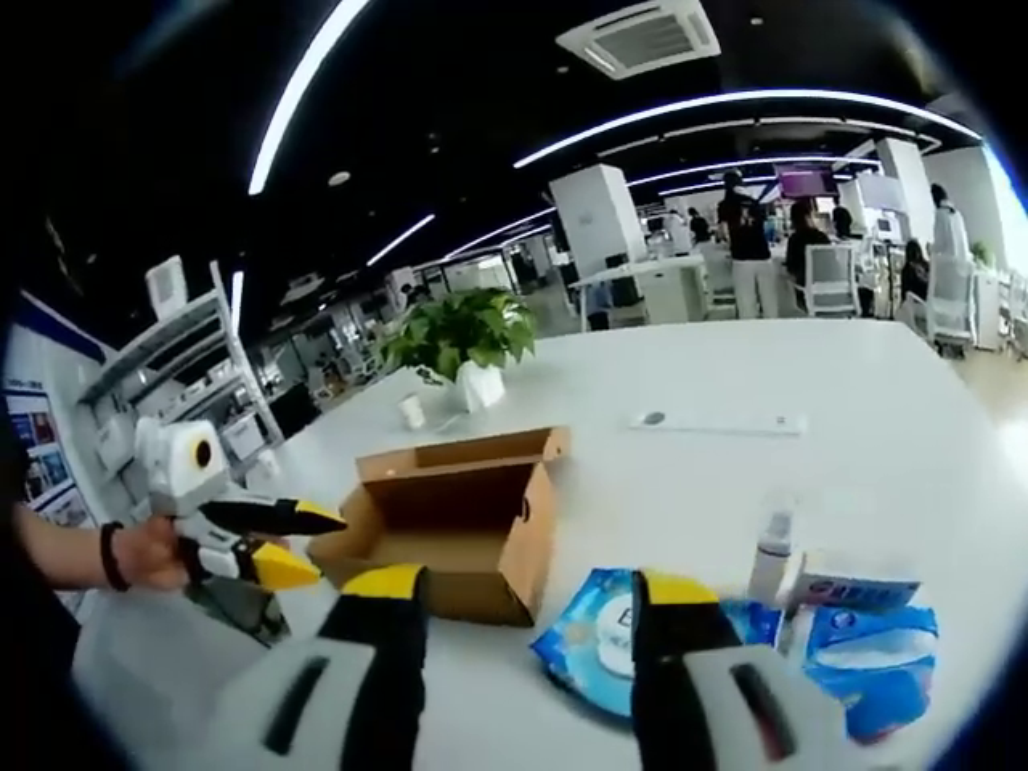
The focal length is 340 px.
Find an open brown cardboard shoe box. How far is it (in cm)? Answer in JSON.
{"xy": [455, 534], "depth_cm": 42.7}
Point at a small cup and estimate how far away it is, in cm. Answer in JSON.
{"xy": [413, 412], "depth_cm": 85.6}
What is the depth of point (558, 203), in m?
4.952
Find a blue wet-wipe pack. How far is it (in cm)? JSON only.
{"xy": [619, 640], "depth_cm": 19.9}
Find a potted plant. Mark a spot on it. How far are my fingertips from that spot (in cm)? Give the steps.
Where the fingertips would meet: pixel (556, 550), depth ≈ 12.8 cm
Potted plant: pixel (466, 341), depth ≈ 73.1 cm
Forward = object depth - fingertip depth = 73.1 - 12.8 = 60.3 cm
Right of the fingertips ≈ -14.9 cm
Down from the fingertips ≈ -21.4 cm
Distance = sqrt(forward^2 + right^2 + down^2) = sqrt(60.3^2 + (-14.9)^2 + (-21.4)^2) = 65.7 cm
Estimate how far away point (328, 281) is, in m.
4.870
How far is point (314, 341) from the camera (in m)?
4.884
